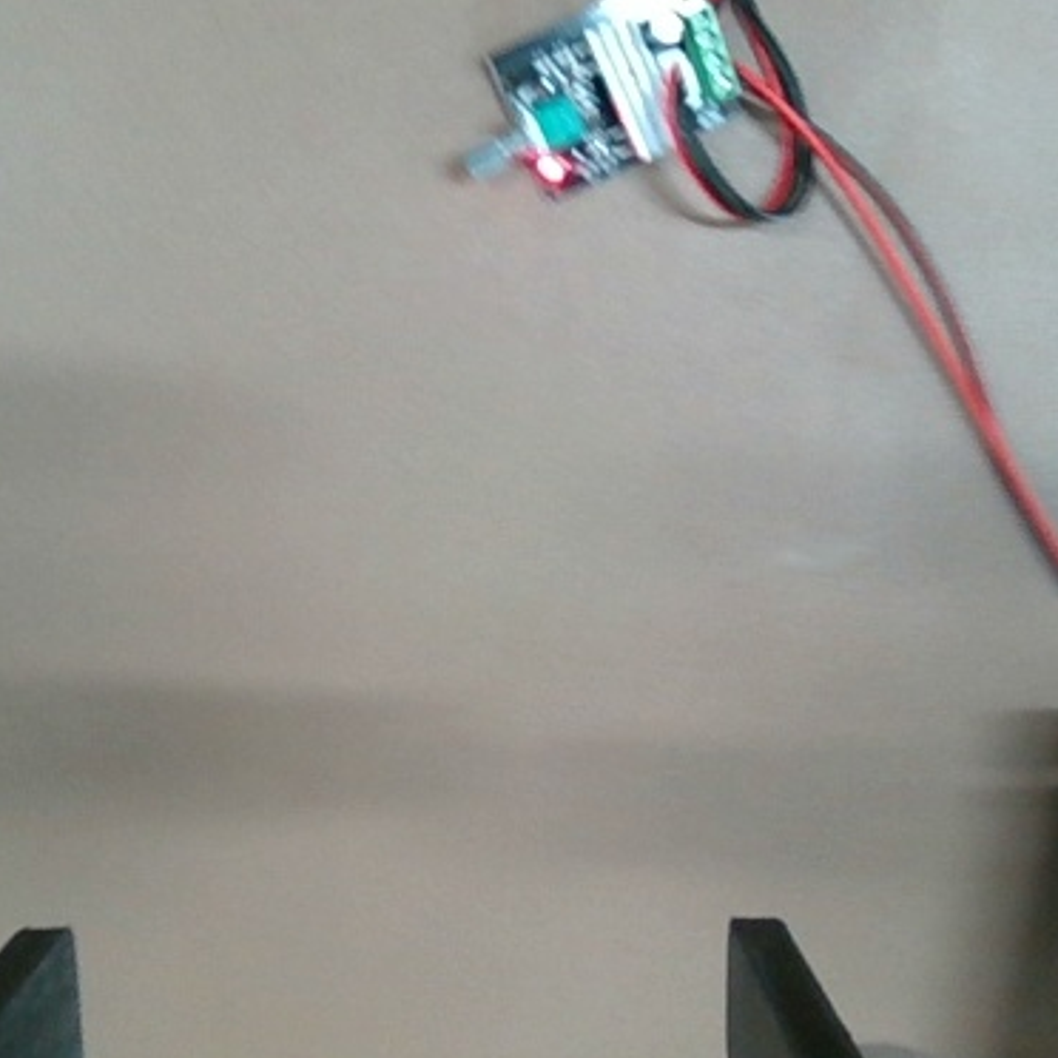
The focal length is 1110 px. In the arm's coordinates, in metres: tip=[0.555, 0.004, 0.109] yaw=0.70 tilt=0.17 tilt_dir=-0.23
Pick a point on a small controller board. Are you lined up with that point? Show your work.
Small controller board: at (587, 86)
Spot straight below the gripper: (391, 676)
Error right in the picture ≈ 0.048 m
Error up in the picture ≈ 0.140 m
Picture right, in the arm's axes = (cos(yaw), sin(yaw)) = (cos(0.70), sin(0.70)) = (0.765, 0.644)
Picture up, in the arm's axes = (-sin(yaw), cos(yaw)) = (-0.644, 0.765)
Move = error right × picture right + error up × picture up = 0.048 × (0.765, 0.644) + 0.140 × (-0.644, 0.765) = (-0.053, 0.138) m
New position = tip + move = (0.555, 0.004) + (-0.053, 0.138) = (0.502, 0.142) m
Distance to move = √((-0.053)² + 0.138²) = 0.148 m
Lined up (within 0.02 m)? 0.148 ≥ 0.02, so no
